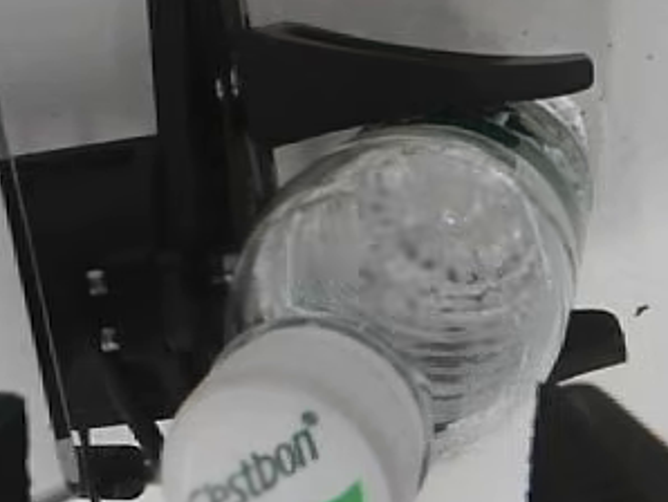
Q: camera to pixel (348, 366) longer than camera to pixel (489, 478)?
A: No
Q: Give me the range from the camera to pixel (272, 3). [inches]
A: About 11.7 inches
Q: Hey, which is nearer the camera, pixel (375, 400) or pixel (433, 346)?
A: Pixel (375, 400)
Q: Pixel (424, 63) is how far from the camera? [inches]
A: About 8.7 inches
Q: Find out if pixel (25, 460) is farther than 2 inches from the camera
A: Yes
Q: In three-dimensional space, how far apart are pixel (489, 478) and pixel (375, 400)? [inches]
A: About 7.8 inches
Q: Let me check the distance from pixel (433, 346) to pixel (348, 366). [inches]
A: About 1.9 inches
